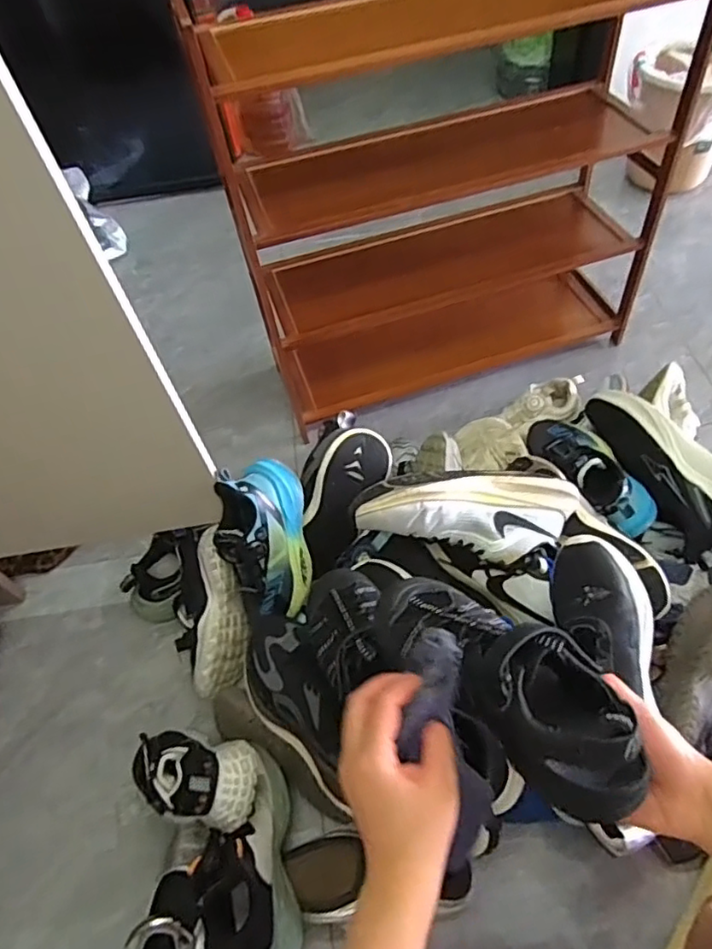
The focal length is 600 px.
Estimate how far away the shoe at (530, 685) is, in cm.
43.7
